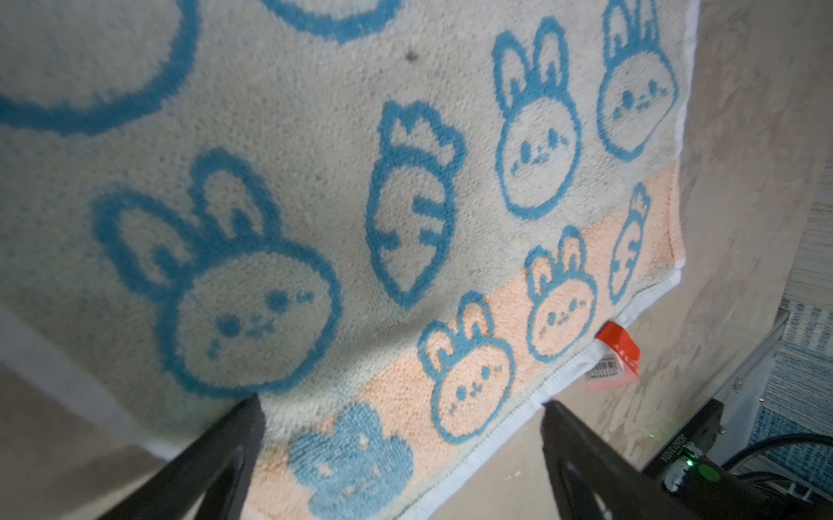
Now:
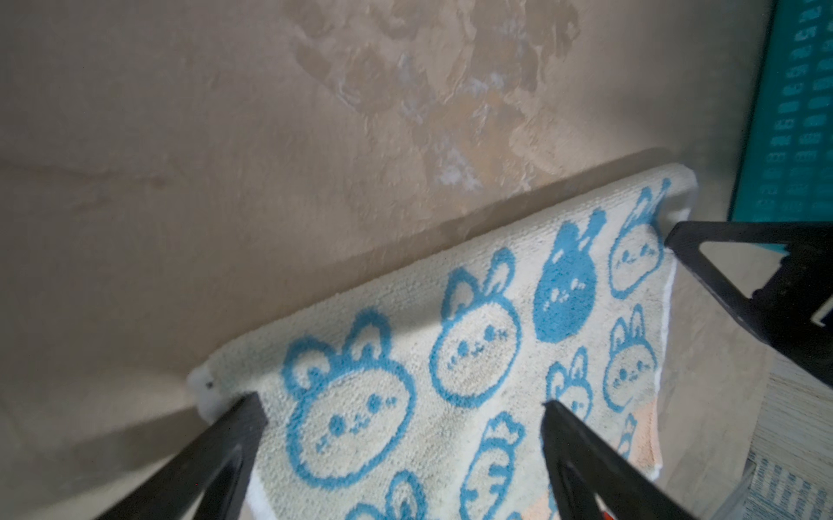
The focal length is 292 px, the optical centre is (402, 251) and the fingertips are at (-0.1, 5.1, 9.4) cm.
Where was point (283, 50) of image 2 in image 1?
out of view
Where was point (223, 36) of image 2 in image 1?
out of view
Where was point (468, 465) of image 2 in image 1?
[367, 182]
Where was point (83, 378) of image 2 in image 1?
out of view
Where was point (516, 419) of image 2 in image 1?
[447, 119]
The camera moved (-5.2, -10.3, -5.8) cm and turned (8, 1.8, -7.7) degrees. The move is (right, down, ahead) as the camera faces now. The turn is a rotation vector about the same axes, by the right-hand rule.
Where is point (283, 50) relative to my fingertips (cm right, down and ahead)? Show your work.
In image 1: out of view, so can't triangulate
Estimated depth: about 8.5 cm
Right of the camera: about -3.5 cm
Down from the camera: about -5.5 cm
From the fingertips = (right, down, depth) - fingertips = (-3.5, -5.5, 8.5) - (-0.1, 5.1, 9.4) = (-3.4, -10.6, -0.9) cm
If I closed now, would that point be between the fingertips? no
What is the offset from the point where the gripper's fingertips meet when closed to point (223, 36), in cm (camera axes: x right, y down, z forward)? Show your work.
In image 1: out of view, so can't triangulate
Estimated depth: about 7.8 cm
Right of the camera: about -4.8 cm
Down from the camera: about -5.4 cm
From the fingertips = (right, down, depth) - fingertips = (-4.8, -5.4, 7.8) - (-0.1, 5.1, 9.4) = (-4.7, -10.5, -1.6) cm
If I closed now, would that point be between the fingertips? no
